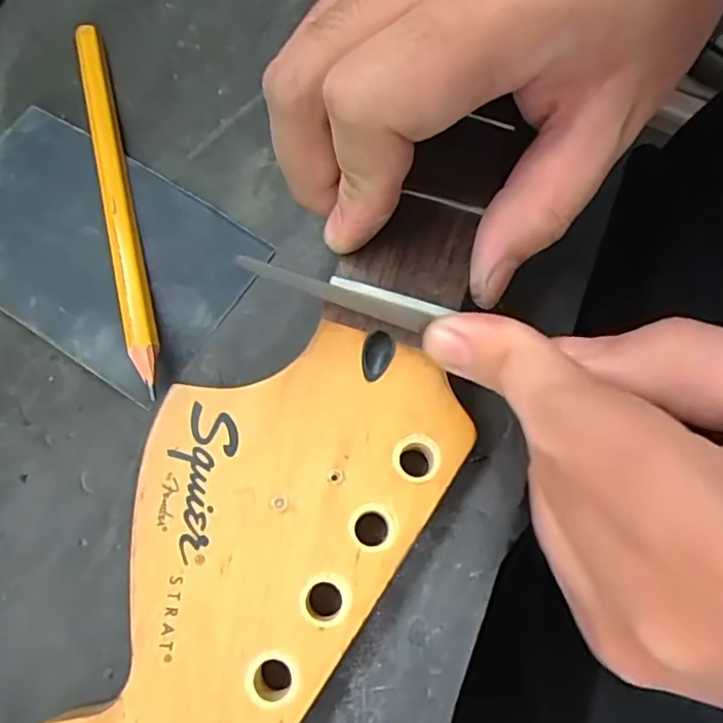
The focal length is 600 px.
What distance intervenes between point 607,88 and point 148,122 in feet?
0.536

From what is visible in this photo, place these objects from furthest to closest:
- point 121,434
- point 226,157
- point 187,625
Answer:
point 226,157
point 121,434
point 187,625

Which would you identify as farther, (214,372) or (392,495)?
(214,372)

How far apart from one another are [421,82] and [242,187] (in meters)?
0.100

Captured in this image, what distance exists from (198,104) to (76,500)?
15.3cm

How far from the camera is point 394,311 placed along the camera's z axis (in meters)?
0.178

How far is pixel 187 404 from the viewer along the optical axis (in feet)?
0.606

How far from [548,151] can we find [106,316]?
15.0 centimetres

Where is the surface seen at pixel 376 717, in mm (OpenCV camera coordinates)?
(4, 103, 174)

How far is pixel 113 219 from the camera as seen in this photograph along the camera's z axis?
207 millimetres

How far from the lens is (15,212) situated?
214mm

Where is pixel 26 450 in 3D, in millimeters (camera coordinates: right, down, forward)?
(-108, 29, 195)

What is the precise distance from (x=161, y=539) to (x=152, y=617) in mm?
21

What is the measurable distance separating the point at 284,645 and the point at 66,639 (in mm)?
69

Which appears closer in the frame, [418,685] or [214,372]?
[418,685]

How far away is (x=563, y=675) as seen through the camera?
13.19 inches

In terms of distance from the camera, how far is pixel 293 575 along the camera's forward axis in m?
0.171

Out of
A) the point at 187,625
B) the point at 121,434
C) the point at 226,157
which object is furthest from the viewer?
the point at 226,157

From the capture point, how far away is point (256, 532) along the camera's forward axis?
0.571ft

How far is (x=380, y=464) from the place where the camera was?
0.181 meters

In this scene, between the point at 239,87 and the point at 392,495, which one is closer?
the point at 392,495

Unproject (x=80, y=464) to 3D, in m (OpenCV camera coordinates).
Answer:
(-0.091, 0.033, 0.195)

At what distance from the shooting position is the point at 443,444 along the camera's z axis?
182mm
